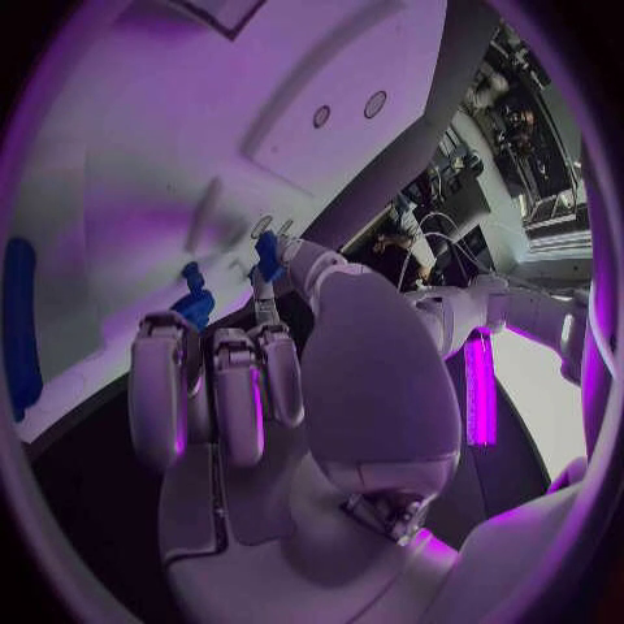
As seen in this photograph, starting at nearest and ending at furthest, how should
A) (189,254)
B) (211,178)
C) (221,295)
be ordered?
(211,178) < (189,254) < (221,295)

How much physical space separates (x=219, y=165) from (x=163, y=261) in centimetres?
6.3

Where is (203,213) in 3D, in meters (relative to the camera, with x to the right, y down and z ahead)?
(-0.060, -0.046, 0.088)

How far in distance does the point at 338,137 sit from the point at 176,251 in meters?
0.129

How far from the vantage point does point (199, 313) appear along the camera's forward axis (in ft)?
0.537

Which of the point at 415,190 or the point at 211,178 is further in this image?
the point at 415,190

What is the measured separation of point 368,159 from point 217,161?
16.7 centimetres

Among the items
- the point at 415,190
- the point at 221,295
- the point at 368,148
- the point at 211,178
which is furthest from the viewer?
the point at 415,190

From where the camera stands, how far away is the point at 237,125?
0.060 meters

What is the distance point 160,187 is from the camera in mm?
56

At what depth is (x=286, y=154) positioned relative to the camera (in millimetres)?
90

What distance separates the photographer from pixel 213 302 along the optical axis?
181mm

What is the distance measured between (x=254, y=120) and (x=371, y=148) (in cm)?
13.5

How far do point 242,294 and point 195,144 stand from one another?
23.4 cm

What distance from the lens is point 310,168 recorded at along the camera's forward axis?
11.8cm

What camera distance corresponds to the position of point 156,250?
0.262 feet

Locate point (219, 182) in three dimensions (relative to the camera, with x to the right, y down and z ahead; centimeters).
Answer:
(-4.7, -5.6, 7.9)

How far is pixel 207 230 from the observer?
9.8 cm

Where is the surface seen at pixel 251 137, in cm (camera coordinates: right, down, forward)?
(-2.7, -7.0, 6.9)

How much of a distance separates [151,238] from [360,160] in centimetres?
19.0

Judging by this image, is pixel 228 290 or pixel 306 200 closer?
pixel 306 200

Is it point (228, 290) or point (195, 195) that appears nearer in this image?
point (195, 195)

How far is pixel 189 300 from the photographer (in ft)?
0.481
